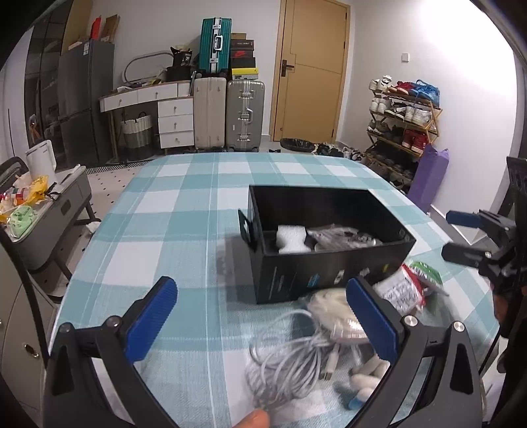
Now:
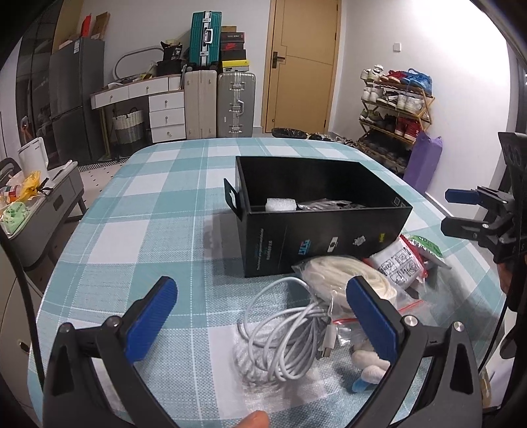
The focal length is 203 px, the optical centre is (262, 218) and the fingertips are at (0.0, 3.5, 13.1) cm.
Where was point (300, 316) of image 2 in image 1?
[307, 345]
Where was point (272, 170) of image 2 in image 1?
[284, 197]
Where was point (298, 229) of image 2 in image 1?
[309, 266]
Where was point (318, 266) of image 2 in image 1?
[322, 300]
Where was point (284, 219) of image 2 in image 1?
[296, 257]
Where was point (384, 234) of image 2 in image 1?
[387, 265]
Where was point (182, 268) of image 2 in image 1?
[197, 294]
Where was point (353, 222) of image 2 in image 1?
[360, 256]
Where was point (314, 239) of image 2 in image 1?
[322, 273]
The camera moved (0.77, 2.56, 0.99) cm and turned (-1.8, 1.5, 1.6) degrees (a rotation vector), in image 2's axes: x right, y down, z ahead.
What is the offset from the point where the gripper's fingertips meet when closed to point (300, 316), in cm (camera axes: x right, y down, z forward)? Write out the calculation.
Match in image 1: (307, 345)
Lens distortion: too large to triangulate
Depth ~ 11.3 cm
Right of the camera ~ 2.4 cm
Down from the camera ~ 6.0 cm
From the fingertips = (right, down, depth) - fingertips = (2.4, 6.0, 11.3) - (0.0, 3.5, 13.1) = (2.4, 2.5, -1.8) cm
Is that point where the fingertips would close? no
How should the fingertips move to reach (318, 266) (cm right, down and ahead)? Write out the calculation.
Match in image 1: (322, 300)
Lens distortion: too large to triangulate
Depth ~ 14.7 cm
Right of the camera ~ 4.2 cm
Down from the camera ~ 3.6 cm
From the fingertips = (right, down, depth) - fingertips = (4.2, 3.6, 14.7) - (0.0, 3.5, 13.1) = (4.2, 0.1, 1.6) cm
Is that point where the fingertips would close? maybe
